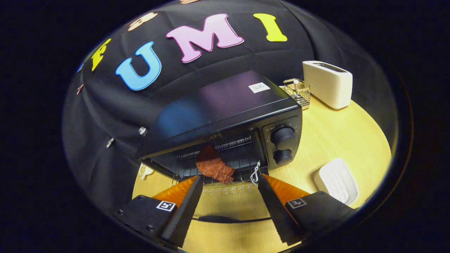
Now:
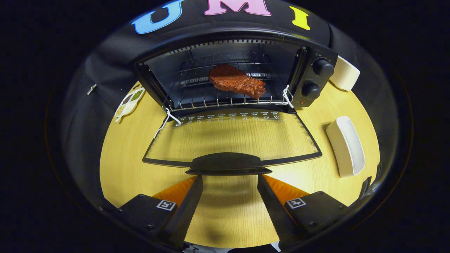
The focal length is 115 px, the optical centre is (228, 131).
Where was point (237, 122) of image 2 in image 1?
[227, 188]
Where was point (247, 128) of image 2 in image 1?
[236, 193]
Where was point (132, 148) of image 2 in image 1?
hidden
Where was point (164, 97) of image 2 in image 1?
[170, 174]
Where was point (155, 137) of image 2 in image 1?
hidden
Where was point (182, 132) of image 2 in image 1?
hidden
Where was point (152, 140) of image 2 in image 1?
hidden
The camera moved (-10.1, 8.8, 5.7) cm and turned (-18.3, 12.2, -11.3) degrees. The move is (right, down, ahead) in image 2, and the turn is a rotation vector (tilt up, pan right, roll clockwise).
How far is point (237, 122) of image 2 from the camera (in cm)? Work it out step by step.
In image 1: (227, 188)
Lens distortion: too large to triangulate
Depth: about 23.0 cm
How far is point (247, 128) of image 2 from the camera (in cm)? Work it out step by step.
In image 1: (236, 193)
Lens distortion: too large to triangulate
Depth: about 22.2 cm
